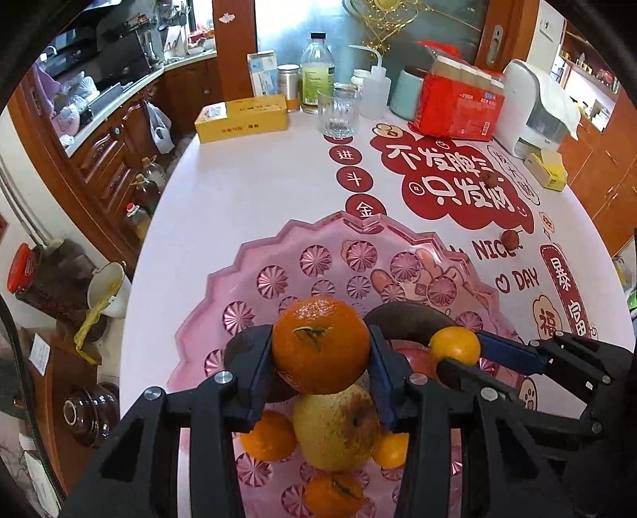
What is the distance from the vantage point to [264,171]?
35.8 cm

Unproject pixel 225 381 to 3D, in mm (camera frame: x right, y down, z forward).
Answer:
(-31, 38, 74)

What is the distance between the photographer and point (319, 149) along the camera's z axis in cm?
39.5

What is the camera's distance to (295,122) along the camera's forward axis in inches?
17.72

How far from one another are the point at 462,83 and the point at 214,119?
0.517m

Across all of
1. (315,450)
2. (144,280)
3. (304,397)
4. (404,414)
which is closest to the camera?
(404,414)

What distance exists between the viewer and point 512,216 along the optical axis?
34.4cm

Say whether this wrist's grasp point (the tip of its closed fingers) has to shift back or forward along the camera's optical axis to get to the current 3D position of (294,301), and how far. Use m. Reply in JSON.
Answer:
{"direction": "forward", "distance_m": 0.091}

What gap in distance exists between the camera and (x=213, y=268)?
267 mm

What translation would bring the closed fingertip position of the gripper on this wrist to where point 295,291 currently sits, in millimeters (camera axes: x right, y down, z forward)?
(-20, -16, 91)

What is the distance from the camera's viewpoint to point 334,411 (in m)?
0.137

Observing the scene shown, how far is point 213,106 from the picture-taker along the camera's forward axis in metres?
0.412

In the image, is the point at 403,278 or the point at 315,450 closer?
the point at 315,450

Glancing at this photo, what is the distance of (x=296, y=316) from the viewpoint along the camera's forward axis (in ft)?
0.325

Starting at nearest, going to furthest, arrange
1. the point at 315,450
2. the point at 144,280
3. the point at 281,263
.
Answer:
the point at 315,450
the point at 281,263
the point at 144,280

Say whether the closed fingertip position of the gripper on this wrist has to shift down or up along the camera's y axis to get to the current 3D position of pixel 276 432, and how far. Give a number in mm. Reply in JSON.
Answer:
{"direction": "down", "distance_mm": 73}

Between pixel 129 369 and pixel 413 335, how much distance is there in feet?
0.974

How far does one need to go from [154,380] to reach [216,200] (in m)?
0.252

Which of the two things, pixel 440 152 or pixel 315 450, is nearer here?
pixel 315 450

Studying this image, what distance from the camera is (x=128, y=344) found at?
0.695ft

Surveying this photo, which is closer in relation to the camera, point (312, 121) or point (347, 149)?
point (347, 149)

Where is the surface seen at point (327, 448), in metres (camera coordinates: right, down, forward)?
(0.007, 0.112, 0.124)

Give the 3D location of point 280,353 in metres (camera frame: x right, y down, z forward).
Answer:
(-0.015, 0.033, 0.094)

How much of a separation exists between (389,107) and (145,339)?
71.2 centimetres

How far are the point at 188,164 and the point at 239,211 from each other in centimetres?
18.4

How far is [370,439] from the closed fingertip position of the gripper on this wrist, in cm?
8.8

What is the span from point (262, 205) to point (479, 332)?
28.9 cm
